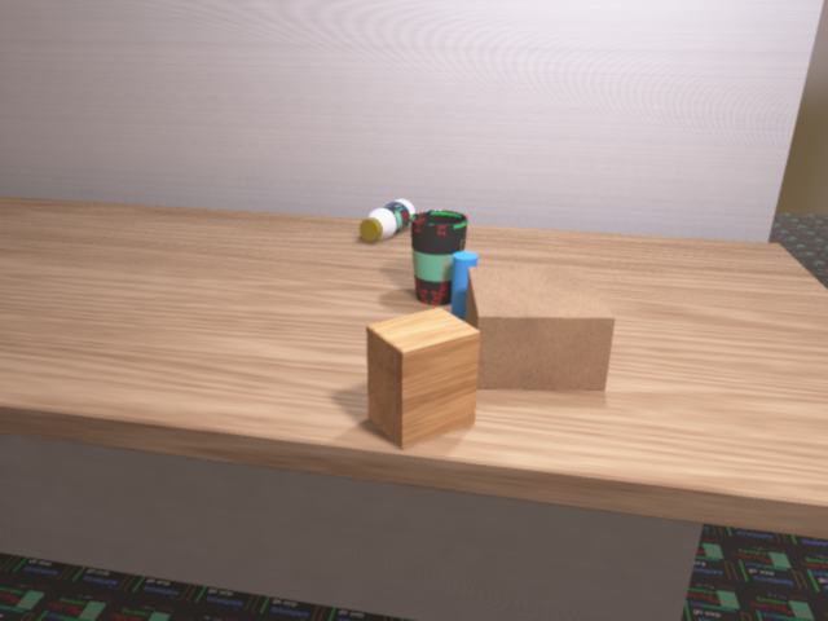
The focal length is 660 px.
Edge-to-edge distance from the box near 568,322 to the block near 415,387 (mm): 32
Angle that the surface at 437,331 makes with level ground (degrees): 0
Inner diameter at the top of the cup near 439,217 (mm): 56
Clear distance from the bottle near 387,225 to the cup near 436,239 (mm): 172
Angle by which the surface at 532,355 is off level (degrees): 90
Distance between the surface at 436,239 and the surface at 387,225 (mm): 244
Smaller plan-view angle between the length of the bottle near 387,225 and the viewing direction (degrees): 27
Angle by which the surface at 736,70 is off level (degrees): 90
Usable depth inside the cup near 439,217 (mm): 86
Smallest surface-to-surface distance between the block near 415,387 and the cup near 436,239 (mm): 182
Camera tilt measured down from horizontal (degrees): 23
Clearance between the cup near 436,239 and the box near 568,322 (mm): 59
